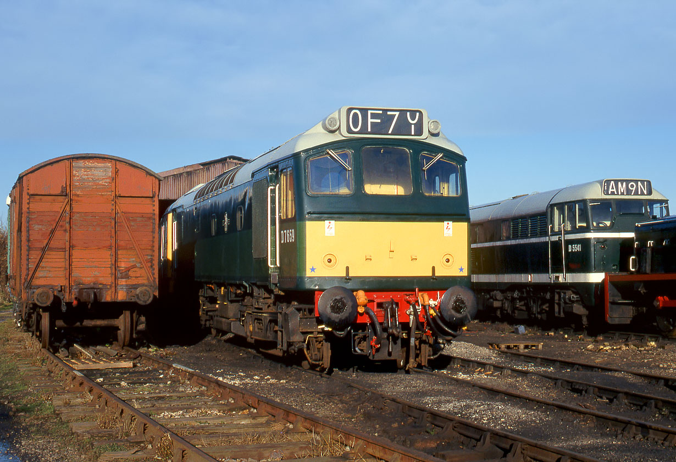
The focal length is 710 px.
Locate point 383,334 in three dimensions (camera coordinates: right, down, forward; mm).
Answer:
(626, 1435, 9836)

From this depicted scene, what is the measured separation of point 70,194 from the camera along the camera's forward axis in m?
13.4

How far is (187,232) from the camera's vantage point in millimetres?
17562

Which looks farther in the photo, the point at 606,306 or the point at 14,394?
the point at 606,306

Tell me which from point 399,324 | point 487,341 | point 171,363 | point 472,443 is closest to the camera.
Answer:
point 472,443

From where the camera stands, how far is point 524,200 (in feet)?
65.3

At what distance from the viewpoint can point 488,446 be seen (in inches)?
252

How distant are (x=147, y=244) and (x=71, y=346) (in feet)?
9.80

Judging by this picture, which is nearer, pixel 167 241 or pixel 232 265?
pixel 232 265

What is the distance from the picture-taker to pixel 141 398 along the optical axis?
9.04 metres

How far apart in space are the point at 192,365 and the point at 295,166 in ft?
14.8

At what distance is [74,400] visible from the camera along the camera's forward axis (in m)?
8.84

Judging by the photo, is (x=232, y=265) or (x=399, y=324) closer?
(x=399, y=324)

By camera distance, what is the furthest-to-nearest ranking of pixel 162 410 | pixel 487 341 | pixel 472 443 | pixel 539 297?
pixel 539 297
pixel 487 341
pixel 162 410
pixel 472 443

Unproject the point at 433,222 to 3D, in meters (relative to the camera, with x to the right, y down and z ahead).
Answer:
(1.40, -0.13, 10.40)

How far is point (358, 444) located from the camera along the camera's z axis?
6047 millimetres

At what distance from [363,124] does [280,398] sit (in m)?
4.04

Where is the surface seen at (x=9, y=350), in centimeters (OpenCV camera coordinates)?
(-675, 246, 1461)

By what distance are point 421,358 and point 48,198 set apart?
7493 mm

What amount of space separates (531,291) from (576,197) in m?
3.39

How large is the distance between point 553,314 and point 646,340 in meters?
3.66

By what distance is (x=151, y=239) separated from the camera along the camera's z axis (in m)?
13.9

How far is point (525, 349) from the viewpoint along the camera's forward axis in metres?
14.9
